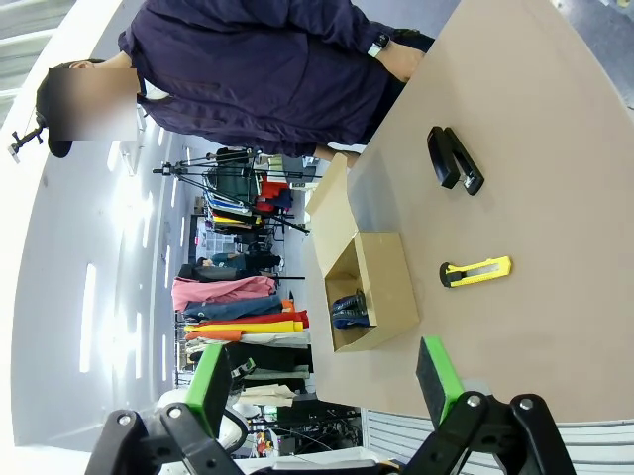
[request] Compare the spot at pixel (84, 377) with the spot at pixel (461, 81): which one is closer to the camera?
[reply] spot at pixel (461, 81)
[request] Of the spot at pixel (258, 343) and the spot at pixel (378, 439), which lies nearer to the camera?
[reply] spot at pixel (378, 439)
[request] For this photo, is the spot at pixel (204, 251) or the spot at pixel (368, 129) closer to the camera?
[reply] spot at pixel (368, 129)
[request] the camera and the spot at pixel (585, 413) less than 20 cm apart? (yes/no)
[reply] No.
